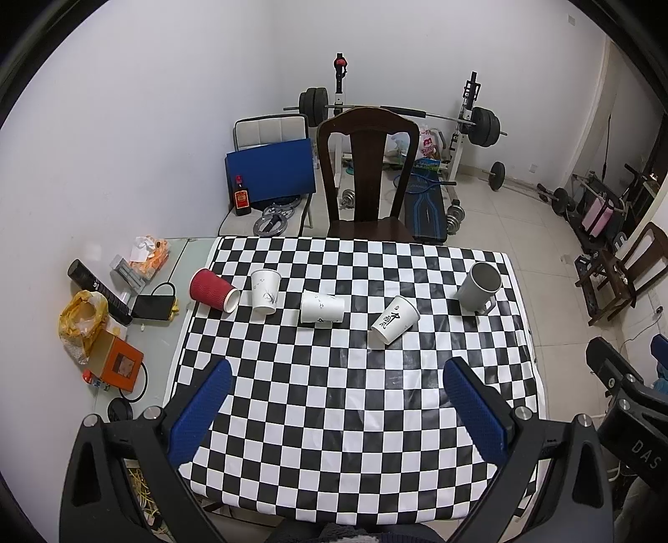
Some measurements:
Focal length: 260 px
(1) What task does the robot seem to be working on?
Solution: Handling or arranging cups
(2) What is the distance between the camera and the red paper cup at pixel (214, 290)? (Unit: centimetres)
Solution: 53.8 cm
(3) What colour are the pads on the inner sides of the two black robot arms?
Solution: The pads are dark blue.
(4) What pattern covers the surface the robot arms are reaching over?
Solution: It has a black and white checkered pattern.
